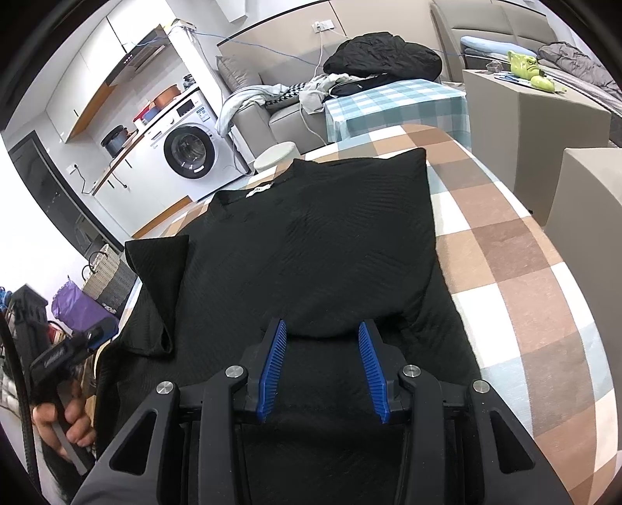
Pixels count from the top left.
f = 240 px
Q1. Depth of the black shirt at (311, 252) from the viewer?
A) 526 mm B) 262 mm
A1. B) 262 mm

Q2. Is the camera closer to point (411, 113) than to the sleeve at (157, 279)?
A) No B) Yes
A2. A) No

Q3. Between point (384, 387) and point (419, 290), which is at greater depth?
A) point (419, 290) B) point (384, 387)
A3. A) point (419, 290)

